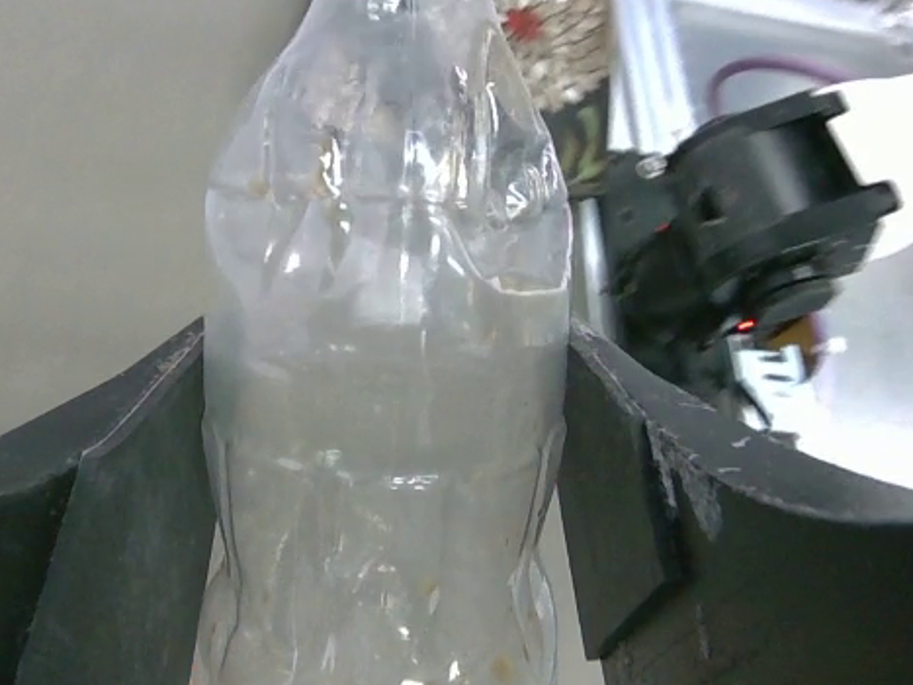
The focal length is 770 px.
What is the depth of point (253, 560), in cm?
10.2
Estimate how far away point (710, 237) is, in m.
0.326
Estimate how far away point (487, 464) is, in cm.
9.9
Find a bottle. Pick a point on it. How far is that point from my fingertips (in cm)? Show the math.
Where the fingertips would meet: pixel (388, 332), depth ≈ 14.9 cm
Bottle: pixel (388, 208), depth ≈ 9.9 cm
Ahead = object depth − fingertip depth = 9.9 − 14.9 = -5.0 cm
Right of the fingertips ≈ 0.0 cm
Down from the fingertips ≈ -2.2 cm
Total distance = √(ahead² + right² + down²) = √((-5.0)² + 0.0² + (-2.2)²) = 5.5 cm
